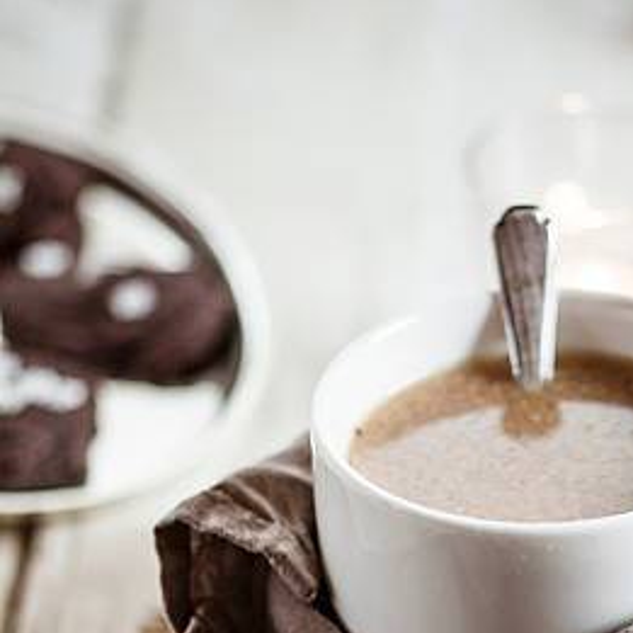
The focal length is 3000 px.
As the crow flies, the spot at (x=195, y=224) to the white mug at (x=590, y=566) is 0.33 metres.
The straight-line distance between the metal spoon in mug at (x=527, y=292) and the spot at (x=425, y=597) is 0.09 metres.
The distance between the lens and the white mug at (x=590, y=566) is 0.66 metres.
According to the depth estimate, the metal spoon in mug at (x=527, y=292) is 0.71 metres from the camera.
